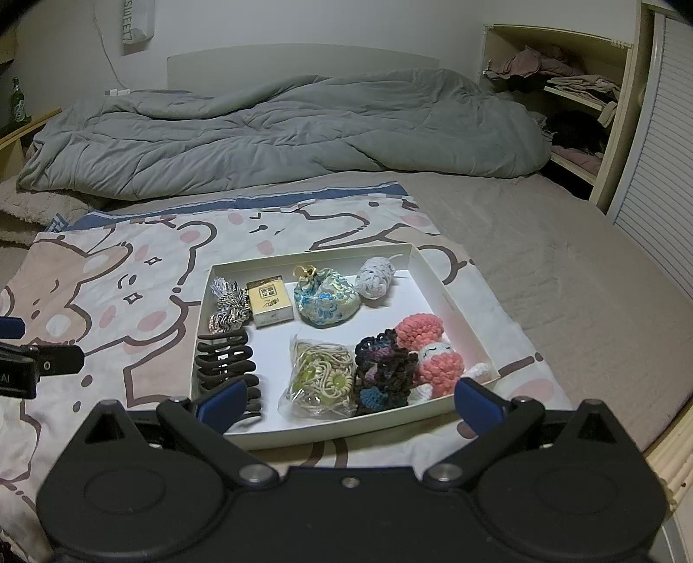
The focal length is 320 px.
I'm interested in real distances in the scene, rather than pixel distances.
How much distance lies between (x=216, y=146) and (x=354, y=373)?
771 mm

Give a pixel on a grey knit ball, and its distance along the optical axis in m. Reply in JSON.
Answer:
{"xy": [374, 277], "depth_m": 0.443}

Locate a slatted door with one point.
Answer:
(658, 173)

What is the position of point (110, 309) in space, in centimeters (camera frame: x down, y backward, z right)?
(1.4, -41.8, -40.0)

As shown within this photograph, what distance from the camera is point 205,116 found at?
35.19 inches

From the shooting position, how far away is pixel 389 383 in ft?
0.984

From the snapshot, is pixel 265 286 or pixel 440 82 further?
pixel 440 82

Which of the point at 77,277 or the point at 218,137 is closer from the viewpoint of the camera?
the point at 77,277

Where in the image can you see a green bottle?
(17, 101)

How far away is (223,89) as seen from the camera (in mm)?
1009

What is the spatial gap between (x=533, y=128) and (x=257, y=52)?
3.576ft

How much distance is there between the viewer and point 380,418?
0.285 meters

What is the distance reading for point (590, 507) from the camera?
3.7 cm

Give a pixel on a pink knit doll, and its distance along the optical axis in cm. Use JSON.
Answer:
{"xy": [433, 355], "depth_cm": 33.0}

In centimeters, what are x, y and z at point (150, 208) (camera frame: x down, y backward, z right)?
(-24.1, -70.0, -53.5)

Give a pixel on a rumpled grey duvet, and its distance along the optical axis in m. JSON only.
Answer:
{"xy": [281, 130], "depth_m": 0.848}

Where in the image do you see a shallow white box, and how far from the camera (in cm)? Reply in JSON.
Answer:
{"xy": [442, 303], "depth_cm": 42.9}

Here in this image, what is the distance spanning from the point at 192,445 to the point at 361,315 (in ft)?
1.264

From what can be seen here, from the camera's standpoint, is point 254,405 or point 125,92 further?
point 125,92

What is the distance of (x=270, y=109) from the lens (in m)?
0.933

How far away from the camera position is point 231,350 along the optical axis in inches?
12.41

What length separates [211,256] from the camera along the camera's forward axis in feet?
1.751

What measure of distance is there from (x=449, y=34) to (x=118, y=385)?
1682 millimetres
